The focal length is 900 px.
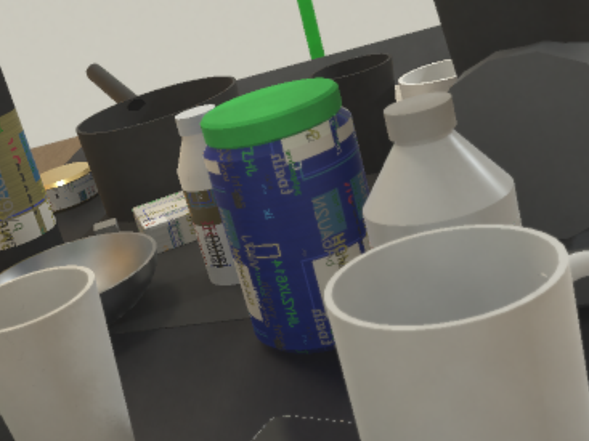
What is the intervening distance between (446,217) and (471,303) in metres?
0.039

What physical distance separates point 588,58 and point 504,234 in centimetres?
14.8

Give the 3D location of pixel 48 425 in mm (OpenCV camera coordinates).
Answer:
(-114, 96, 408)

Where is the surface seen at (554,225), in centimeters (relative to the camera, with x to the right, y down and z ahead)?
(13.7, 0.3, 51.9)

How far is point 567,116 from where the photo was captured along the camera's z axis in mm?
494

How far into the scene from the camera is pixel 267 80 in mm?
1387

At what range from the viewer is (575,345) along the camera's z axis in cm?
34.2

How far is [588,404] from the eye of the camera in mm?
355

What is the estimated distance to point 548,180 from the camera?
511 millimetres

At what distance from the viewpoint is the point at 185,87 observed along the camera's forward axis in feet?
3.250

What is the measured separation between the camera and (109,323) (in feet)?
2.087

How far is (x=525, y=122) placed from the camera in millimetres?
503

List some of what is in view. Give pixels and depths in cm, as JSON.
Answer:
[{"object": "can", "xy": [69, 186], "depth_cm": 98.3}, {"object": "jar", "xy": [288, 204], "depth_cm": 50.5}, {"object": "mug", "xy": [480, 390], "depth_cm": 32.3}]
